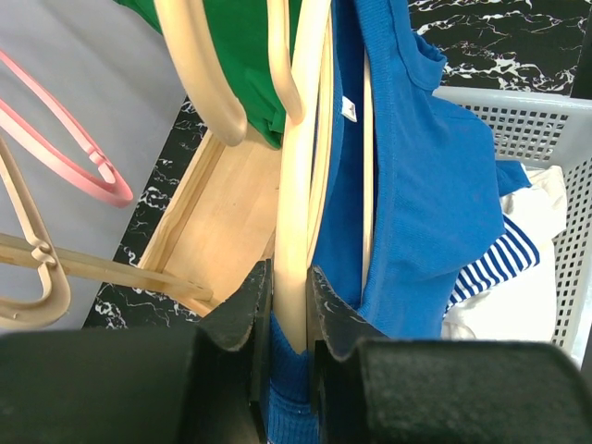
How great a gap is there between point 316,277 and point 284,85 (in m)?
0.063

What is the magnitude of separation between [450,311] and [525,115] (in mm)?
256

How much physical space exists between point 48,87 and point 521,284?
0.700 metres

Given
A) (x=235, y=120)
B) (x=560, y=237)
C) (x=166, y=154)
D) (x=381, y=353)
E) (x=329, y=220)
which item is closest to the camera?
(x=381, y=353)

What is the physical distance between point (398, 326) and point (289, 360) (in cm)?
13.3

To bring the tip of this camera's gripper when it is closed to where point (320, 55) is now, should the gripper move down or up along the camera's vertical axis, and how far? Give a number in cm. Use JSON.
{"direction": "up", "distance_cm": 8.4}

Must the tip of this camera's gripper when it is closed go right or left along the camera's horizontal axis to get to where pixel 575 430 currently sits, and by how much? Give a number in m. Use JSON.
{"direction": "right", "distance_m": 0.025}

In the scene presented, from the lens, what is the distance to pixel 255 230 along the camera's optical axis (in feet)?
2.022

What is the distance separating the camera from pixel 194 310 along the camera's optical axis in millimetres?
558

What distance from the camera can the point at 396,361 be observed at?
3.5 centimetres

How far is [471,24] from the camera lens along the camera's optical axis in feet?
1.936

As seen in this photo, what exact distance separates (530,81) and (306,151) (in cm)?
55.4

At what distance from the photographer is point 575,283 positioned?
0.362 m

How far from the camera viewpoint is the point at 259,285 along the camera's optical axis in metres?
0.112

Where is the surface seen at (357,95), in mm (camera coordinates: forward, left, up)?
(202, -34, 73)

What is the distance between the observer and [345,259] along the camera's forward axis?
193 mm

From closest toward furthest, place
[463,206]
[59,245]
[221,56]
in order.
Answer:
[463,206]
[221,56]
[59,245]

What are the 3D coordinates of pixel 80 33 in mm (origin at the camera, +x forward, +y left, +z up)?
(577, 350, 311)

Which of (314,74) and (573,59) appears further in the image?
(573,59)

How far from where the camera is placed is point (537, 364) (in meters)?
0.033

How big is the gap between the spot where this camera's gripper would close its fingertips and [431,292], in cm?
15.0

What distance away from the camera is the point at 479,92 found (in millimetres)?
435

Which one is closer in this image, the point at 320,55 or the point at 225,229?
the point at 320,55

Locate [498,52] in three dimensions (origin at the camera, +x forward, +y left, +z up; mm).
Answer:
(558, -314, 271)

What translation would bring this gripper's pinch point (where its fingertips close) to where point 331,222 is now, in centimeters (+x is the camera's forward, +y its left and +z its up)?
(3.7, -2.0, 2.1)

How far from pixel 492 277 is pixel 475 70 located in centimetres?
36.8
